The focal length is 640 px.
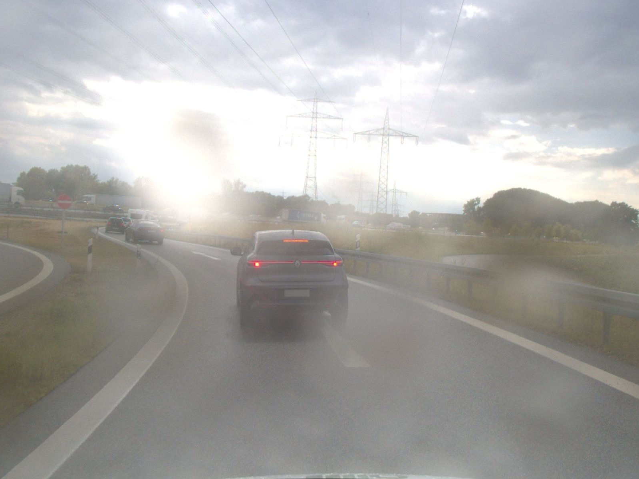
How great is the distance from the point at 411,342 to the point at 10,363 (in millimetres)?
5015

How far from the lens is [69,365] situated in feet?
24.5

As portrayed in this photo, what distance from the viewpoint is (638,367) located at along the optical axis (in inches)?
284

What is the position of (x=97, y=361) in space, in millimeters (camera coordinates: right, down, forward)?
(-2659, 1395, 7737)

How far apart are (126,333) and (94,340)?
4.65ft

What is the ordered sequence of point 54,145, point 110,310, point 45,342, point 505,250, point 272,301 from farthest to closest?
point 505,250 → point 54,145 → point 110,310 → point 272,301 → point 45,342

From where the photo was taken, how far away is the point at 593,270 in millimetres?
35195

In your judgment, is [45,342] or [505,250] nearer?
[45,342]

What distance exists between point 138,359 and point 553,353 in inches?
204

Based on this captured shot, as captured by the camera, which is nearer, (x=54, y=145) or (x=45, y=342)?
(x=45, y=342)

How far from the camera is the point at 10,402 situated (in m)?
6.10

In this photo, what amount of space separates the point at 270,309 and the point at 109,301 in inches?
209

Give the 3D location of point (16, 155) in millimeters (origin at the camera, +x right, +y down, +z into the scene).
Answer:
(-15512, -4097, 33084)

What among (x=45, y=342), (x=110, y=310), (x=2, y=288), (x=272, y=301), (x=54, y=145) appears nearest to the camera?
(x=45, y=342)

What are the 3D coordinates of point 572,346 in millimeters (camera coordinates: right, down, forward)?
(3329, 1342, 8464)

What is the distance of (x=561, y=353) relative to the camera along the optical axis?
8.08 metres

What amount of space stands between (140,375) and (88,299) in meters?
7.32

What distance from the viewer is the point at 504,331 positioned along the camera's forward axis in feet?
32.3

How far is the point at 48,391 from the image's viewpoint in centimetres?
648

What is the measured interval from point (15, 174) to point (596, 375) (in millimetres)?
32047

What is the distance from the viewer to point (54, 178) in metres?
33.9

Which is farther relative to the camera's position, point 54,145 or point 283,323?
point 54,145

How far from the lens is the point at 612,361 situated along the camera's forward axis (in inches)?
298
